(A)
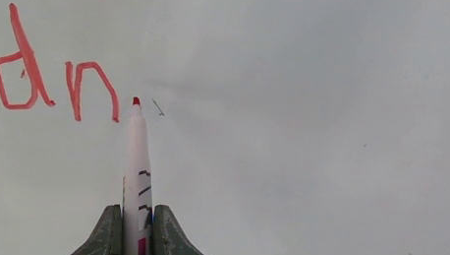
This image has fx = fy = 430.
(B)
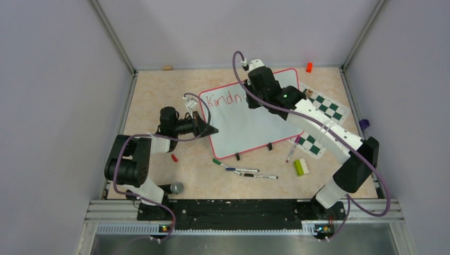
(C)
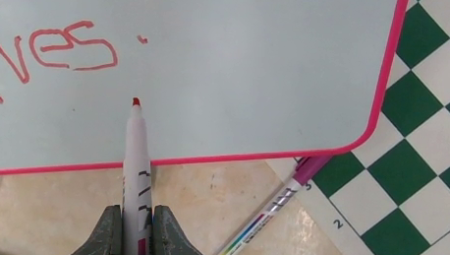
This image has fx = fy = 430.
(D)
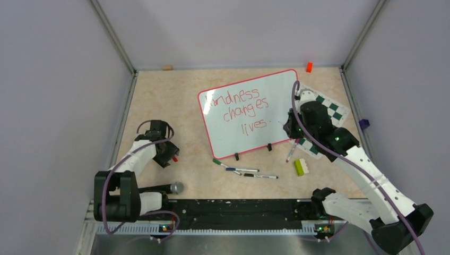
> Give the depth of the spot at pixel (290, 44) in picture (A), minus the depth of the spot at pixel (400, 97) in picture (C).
-16.9 centimetres
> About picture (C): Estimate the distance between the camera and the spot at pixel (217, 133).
31.1 centimetres
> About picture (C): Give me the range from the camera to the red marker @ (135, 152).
15.5 centimetres
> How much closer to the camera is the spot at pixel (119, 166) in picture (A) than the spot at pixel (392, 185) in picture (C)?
12.5 centimetres
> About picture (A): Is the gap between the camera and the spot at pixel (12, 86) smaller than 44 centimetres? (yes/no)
yes
